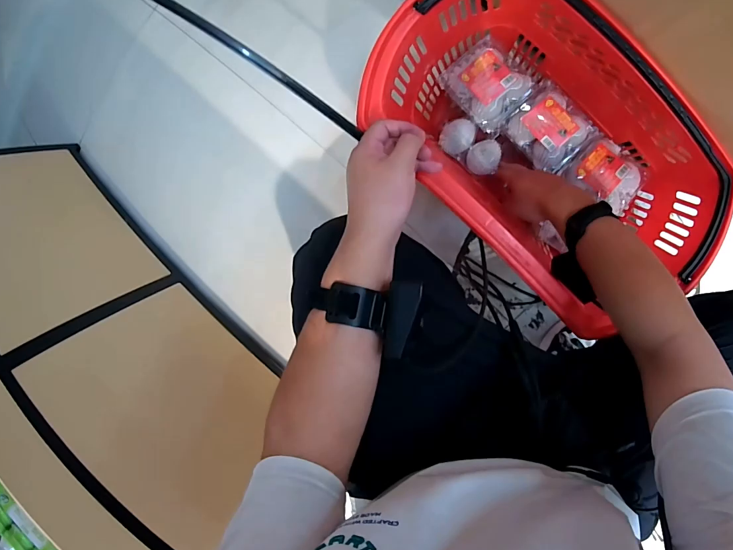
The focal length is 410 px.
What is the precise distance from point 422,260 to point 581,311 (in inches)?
8.13

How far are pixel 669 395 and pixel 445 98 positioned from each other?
0.61m

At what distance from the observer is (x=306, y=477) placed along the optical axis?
0.33 m

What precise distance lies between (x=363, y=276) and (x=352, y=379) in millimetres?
93

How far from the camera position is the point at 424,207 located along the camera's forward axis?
794 mm

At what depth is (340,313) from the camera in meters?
0.35

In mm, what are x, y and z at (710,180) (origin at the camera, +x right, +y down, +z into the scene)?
(431, -131, 368)

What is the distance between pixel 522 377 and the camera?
1.217 feet

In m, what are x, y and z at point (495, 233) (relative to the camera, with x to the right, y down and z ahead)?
(0.146, -0.048, 0.444)

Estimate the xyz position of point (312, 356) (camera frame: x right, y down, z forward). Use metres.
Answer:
(-0.049, 0.072, 0.356)

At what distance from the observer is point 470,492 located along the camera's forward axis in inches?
11.63

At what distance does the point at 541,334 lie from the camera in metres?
0.78

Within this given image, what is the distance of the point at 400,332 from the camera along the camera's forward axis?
34.9 cm

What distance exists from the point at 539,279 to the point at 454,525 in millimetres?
295

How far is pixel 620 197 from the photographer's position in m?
0.54

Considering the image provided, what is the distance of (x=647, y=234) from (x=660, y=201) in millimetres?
59

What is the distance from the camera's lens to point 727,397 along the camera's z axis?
20.2 cm
